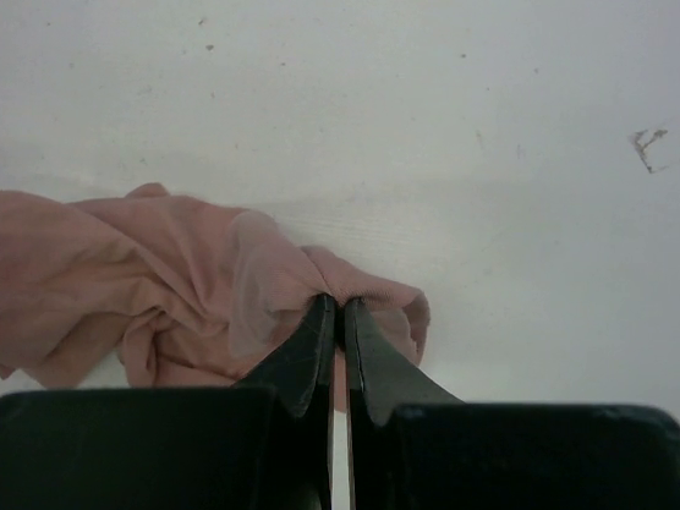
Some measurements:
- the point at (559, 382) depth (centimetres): 45.6
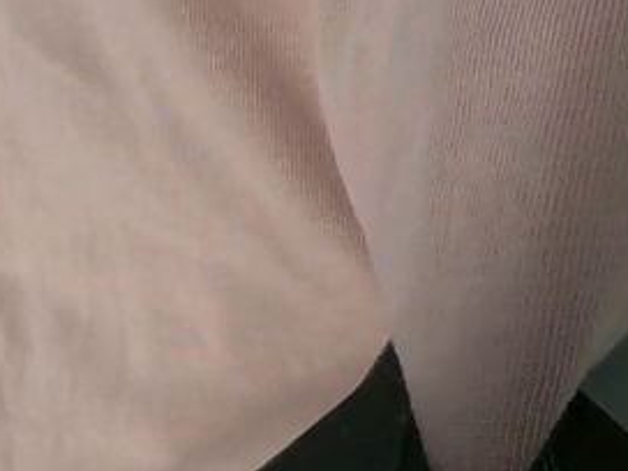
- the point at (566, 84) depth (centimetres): 8.9
